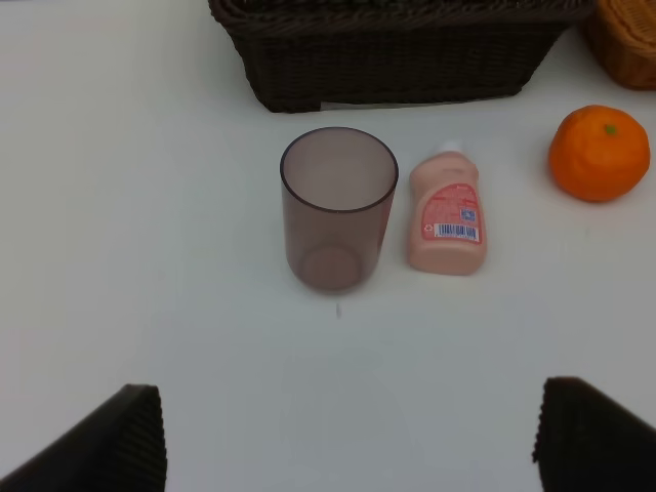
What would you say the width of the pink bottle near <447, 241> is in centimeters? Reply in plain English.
The breadth of the pink bottle near <447, 241> is about 4.6 cm.

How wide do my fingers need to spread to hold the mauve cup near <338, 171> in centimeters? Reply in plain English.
The true width of the mauve cup near <338, 171> is 6.2 cm.

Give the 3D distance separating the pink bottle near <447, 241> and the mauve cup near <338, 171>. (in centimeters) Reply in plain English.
The direct distance between the pink bottle near <447, 241> and the mauve cup near <338, 171> works out to 9.3 cm.

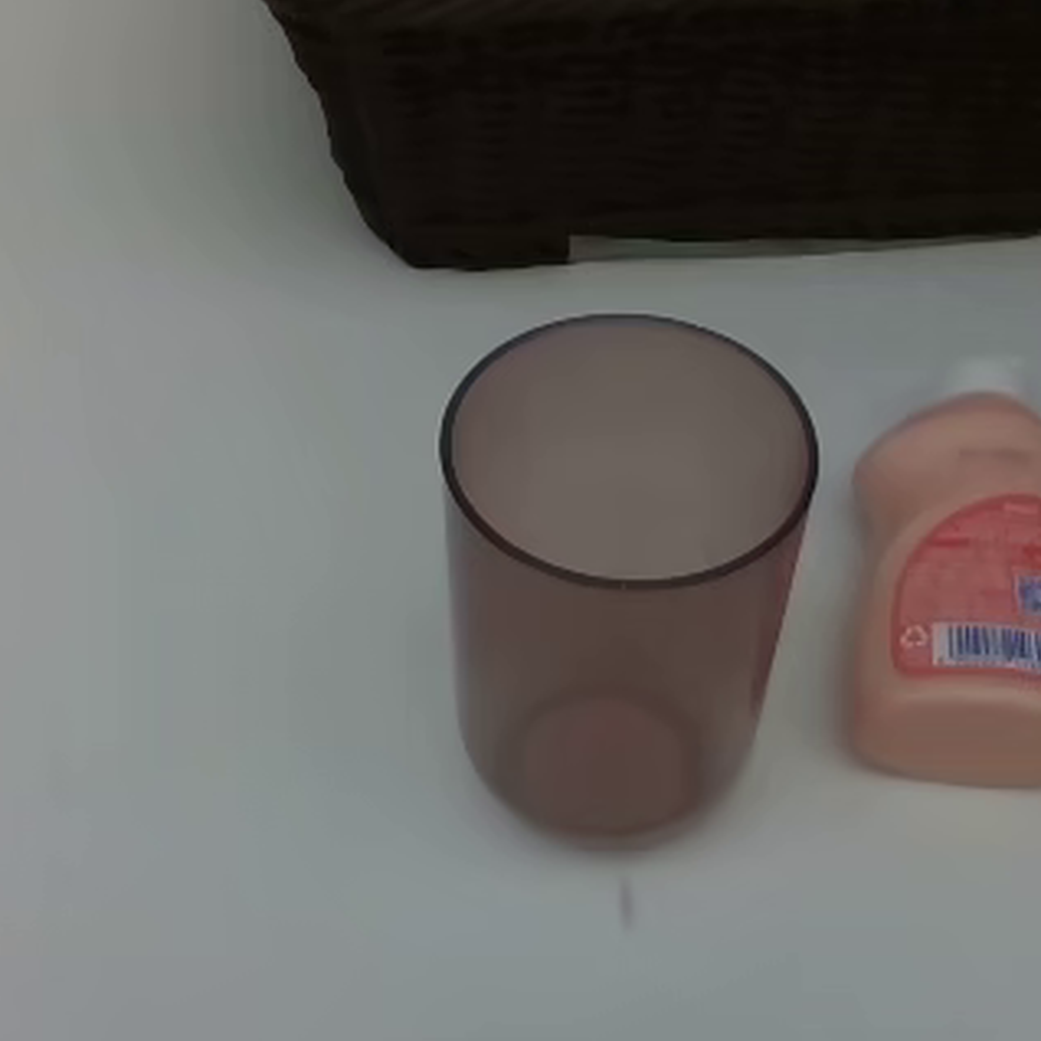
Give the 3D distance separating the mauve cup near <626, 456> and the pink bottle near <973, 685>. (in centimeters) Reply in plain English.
The direct distance between the mauve cup near <626, 456> and the pink bottle near <973, 685> works out to 9.3 cm.

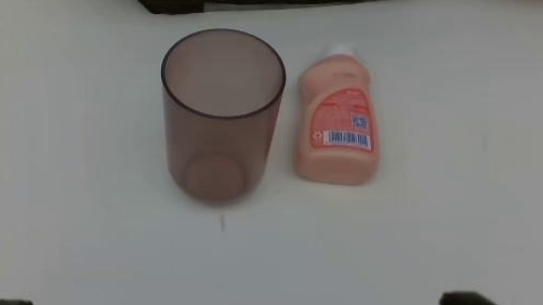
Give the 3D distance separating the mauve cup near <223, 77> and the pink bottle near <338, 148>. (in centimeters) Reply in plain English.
The direct distance between the mauve cup near <223, 77> and the pink bottle near <338, 148> works out to 9.2 cm.

